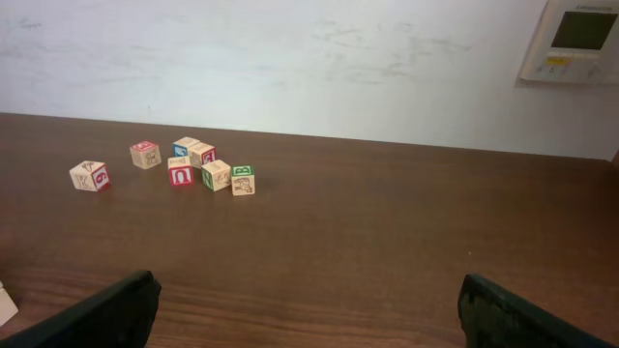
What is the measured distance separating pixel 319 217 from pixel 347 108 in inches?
10.72

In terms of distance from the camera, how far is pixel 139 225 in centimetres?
36.7

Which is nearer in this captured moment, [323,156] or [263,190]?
[263,190]

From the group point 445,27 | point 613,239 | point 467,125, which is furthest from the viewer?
point 467,125

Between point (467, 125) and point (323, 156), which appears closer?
point (323, 156)

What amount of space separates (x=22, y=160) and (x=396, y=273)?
56.6 centimetres

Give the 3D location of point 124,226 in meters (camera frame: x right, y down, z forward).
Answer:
(-0.213, 0.063, 0.364)

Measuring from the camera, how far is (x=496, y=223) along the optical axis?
0.414m

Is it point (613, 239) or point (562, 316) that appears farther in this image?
point (613, 239)

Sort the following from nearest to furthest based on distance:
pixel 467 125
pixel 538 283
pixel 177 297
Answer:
pixel 177 297 → pixel 538 283 → pixel 467 125

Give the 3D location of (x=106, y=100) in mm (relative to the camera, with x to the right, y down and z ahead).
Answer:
(-397, -145, 619)

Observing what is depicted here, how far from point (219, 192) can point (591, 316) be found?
0.431 m

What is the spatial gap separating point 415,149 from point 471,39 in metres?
0.209

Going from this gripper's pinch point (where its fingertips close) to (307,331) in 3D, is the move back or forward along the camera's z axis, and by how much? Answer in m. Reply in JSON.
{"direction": "forward", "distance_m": 0.170}

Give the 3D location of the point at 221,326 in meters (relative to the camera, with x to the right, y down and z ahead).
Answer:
(-0.072, 0.130, 0.264)

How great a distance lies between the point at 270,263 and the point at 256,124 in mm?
359

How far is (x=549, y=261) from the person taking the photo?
35.7 cm

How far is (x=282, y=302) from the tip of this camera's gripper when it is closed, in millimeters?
212

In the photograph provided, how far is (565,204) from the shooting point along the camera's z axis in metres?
0.465

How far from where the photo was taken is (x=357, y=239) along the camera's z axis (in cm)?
37.0

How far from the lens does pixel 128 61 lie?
0.577m

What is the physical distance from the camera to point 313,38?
53.8cm

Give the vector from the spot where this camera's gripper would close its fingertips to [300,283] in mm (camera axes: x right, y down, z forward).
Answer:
(-6, 74, 214)

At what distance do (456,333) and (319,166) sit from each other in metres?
0.311

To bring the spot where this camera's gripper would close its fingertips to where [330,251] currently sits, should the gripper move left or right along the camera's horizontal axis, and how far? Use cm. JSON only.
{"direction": "right", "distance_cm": 2.6}

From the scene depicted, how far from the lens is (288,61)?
0.561 metres

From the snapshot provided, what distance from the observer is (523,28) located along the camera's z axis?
0.508 m
